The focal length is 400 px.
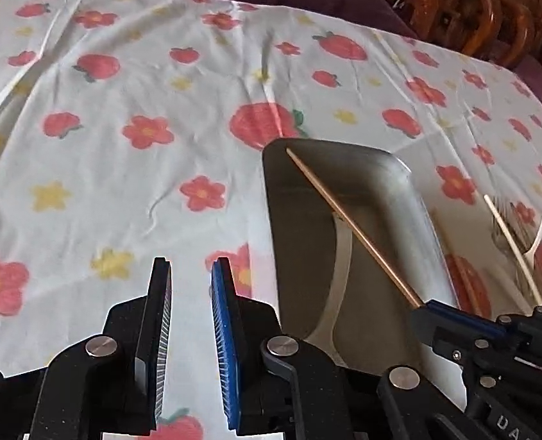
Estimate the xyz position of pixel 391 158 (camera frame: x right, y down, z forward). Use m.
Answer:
(0.095, -0.045, 0.296)

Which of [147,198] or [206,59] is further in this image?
[206,59]

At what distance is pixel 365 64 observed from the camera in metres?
0.506

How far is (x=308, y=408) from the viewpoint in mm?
68

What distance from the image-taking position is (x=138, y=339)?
0.083 meters

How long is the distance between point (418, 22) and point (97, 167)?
3.336 ft

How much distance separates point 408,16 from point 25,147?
3.604ft

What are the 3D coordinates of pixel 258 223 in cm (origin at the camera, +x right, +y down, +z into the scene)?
(-0.7, 0.2, 23.3)

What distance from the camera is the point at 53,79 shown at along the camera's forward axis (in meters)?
0.336

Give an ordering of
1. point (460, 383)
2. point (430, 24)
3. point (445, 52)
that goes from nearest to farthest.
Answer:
point (460, 383), point (445, 52), point (430, 24)

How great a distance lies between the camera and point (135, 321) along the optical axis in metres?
0.090

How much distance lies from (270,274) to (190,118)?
0.651ft

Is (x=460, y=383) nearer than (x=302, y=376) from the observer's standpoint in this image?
No

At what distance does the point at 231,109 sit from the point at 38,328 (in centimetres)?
26.3

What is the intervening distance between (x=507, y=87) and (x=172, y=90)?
641 mm

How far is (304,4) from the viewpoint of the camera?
34.68 inches

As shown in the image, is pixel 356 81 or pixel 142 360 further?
pixel 356 81

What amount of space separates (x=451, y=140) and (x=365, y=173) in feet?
0.672

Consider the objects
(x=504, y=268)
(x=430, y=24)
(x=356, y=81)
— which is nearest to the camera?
(x=504, y=268)

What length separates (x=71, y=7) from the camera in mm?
436

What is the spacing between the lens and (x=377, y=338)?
0.853 feet

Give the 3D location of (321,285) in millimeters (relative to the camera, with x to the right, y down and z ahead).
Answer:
(36, 46, 274)

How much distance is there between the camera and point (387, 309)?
0.909ft
